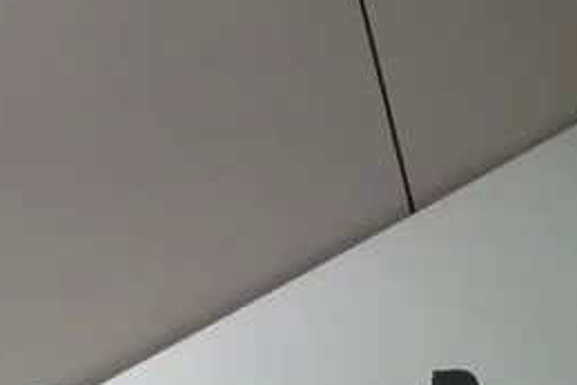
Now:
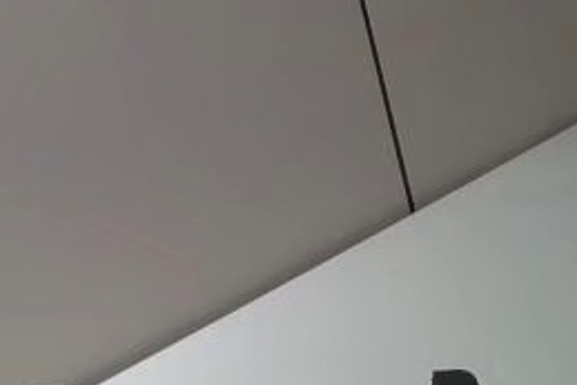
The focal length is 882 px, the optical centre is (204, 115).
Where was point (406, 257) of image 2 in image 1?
[407, 257]
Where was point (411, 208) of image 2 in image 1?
[411, 208]
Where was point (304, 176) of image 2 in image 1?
[304, 177]
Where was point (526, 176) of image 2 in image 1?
[527, 177]
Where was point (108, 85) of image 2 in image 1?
[108, 86]
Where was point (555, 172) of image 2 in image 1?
[556, 172]
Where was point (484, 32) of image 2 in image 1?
[484, 32]
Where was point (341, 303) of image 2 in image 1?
[342, 304]
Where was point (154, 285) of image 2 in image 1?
[155, 286]
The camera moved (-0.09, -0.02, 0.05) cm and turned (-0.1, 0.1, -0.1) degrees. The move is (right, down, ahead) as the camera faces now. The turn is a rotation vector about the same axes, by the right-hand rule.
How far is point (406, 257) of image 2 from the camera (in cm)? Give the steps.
Same point in image 1: (407, 257)
Lens distortion: small
Corrected for the turn = (407, 257) rotated by (0.1, -0.1, 0.1) degrees = (405, 256)
Shift in x = 405 - 406 = -1 px, too small to triangulate
Depth ~ 59.7 cm
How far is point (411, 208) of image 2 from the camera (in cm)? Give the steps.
Same point in image 1: (411, 208)
Lens distortion: small
Corrected for the turn = (411, 208) rotated by (0.1, -0.1, 0.1) degrees = (409, 207)
Shift in x = 409 - 411 = -2 px, too small to triangulate
Depth ~ 66.5 cm
